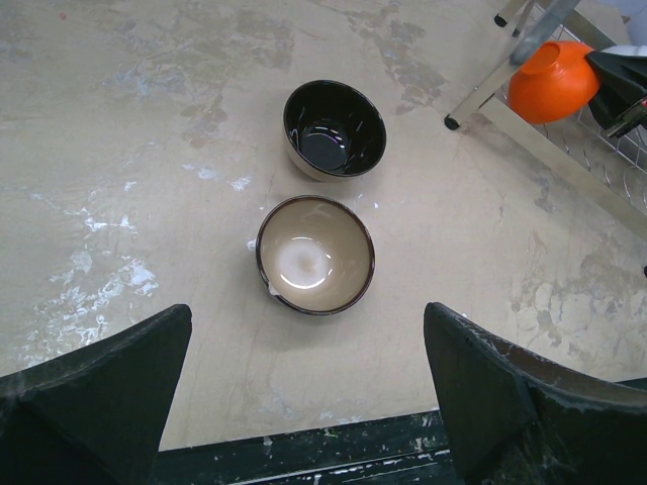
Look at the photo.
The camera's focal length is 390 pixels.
Based on this photo, what's the distance between the surface at [285, 337] and the surface at [554, 338] (cm)? Reply in plain English.

The vector from the surface at [285, 337] to the surface at [554, 338] has a length of 34.6 cm.

What depth does the camera see the surface at [50, 342] at (cm)? Reply in plain English.

The surface at [50, 342] sits 31.9 cm from the camera.

I want to know how far the surface at [402, 287] is from the surface at [50, 342]. Use cm. Reply in plain English.

The surface at [402, 287] and the surface at [50, 342] sit about 33.7 cm from each other.

Are the camera and the surface at [277, 115] separated by more than 33 cm?

yes

Assess if the surface at [23, 40] is at a larger distance from the camera than the surface at [554, 338].

no

